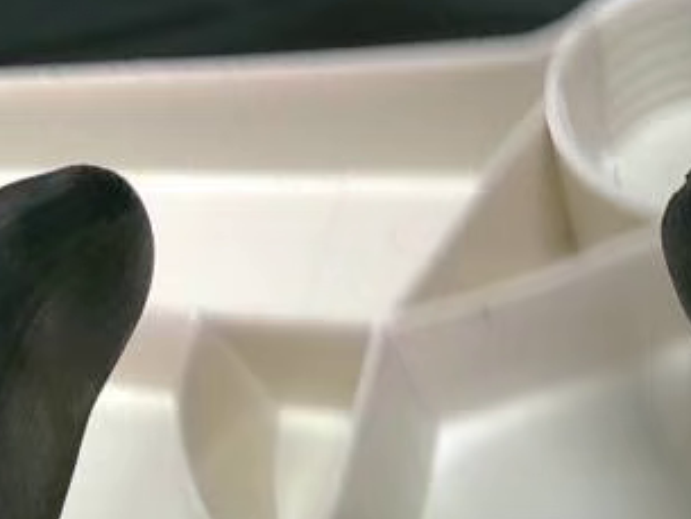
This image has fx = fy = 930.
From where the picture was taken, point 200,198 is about 20.1 centimetres away.
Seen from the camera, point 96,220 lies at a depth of 8.6 centimetres.
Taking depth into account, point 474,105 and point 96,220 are 9.6 centimetres apart.
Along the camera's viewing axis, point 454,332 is 15.1 centimetres out.
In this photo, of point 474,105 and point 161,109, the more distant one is point 161,109.
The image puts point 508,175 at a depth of 16.1 centimetres.
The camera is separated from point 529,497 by 14.2 centimetres.
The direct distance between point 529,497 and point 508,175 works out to 5.3 centimetres.
